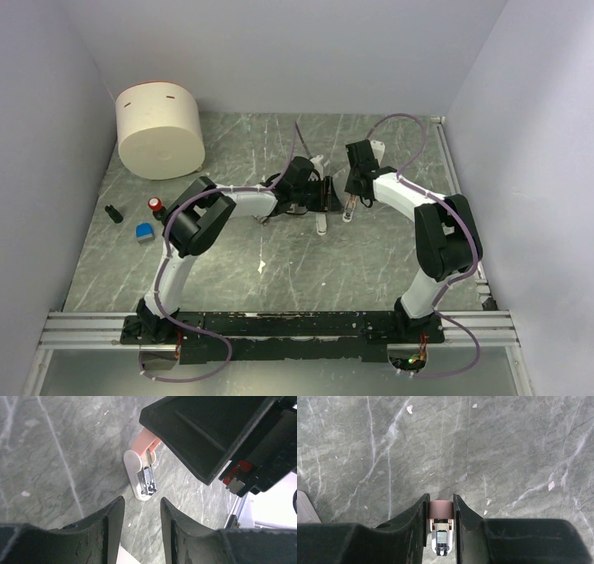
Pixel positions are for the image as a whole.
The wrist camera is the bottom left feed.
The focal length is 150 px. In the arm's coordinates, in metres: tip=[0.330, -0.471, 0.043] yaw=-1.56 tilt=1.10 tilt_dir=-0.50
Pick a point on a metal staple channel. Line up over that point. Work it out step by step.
Metal staple channel: pixel (148, 480)
Spot straight below the gripper: (122, 495)
Gap right in the picture ≈ 0.022 m
Gap up in the picture ≈ 0.018 m
Picture right, in the arm's axes = (cos(yaw), sin(yaw)) = (cos(-1.56), sin(-1.56)) = (0.011, -1.000)
Picture up, in the arm's axes = (-sin(yaw), cos(yaw)) = (1.000, 0.011)
Move = gap right × picture right + gap up × picture up = 0.022 × (0.011, -1.000) + 0.018 × (1.000, 0.011) = (0.018, -0.022) m
New position = tip + move = (0.330, -0.471) + (0.018, -0.022) = (0.348, -0.493) m
Distance to move = √(0.018² + (-0.022)²) = 0.028 m
Lined up before the move (within 0.02 m)? 0.028 ≥ 0.02, so no
